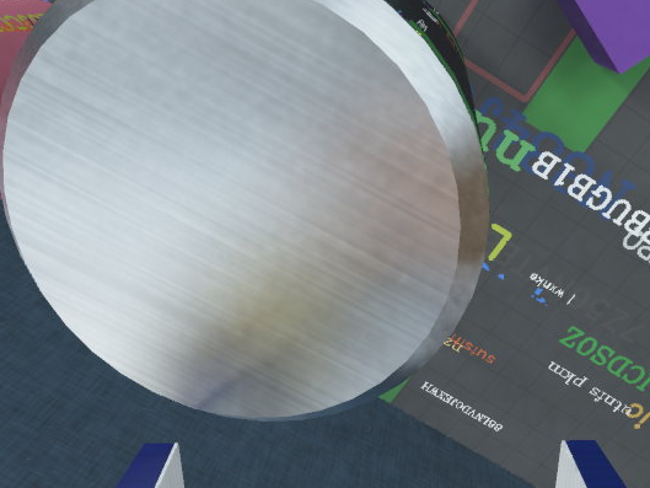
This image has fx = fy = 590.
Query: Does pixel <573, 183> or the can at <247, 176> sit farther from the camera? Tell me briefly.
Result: That's pixel <573, 183>.
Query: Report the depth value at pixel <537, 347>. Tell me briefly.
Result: Somewhere near 204 mm.
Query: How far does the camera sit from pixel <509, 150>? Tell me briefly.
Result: It's 179 mm away.
